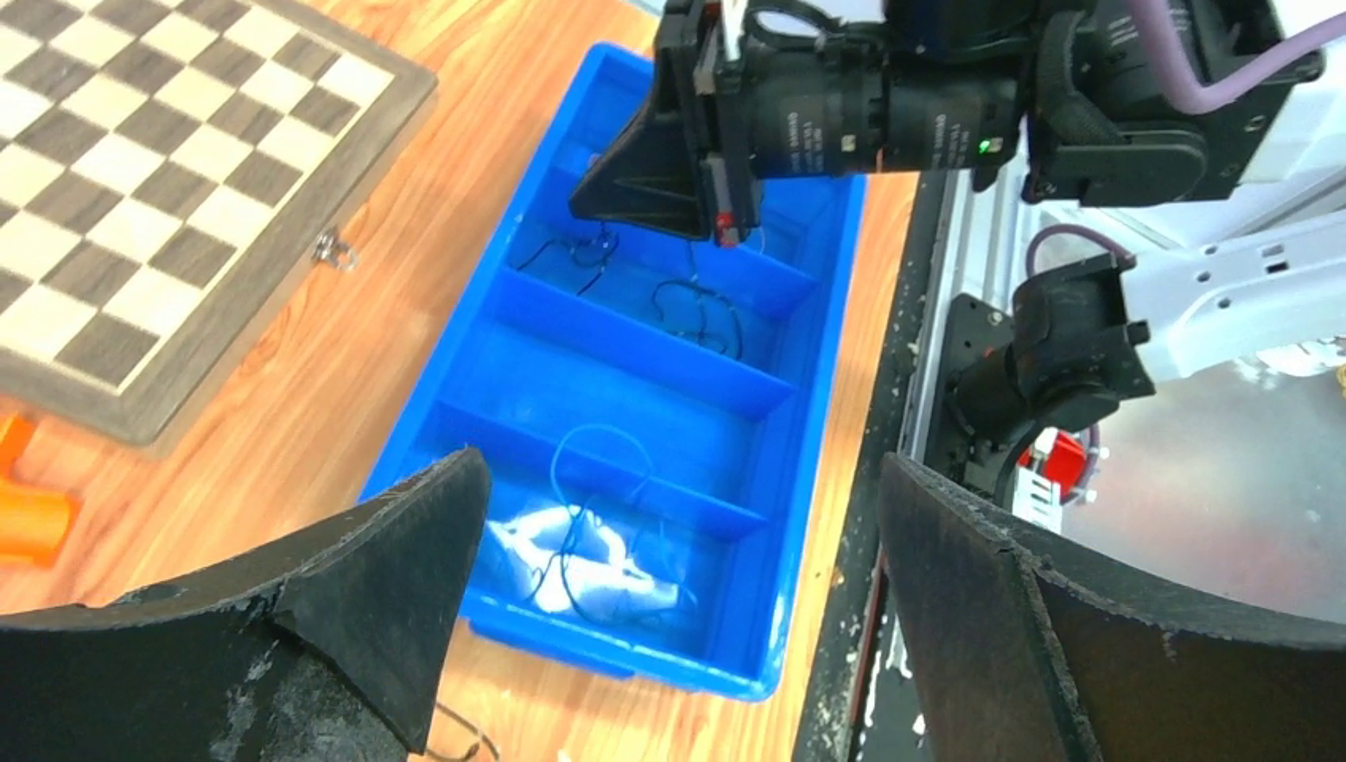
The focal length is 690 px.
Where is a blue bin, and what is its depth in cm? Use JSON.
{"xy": [629, 373], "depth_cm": 43.6}
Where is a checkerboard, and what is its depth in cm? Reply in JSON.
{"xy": [184, 103], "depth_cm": 38.9}
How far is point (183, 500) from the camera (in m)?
0.334
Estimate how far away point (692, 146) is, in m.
0.296
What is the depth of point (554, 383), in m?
0.417
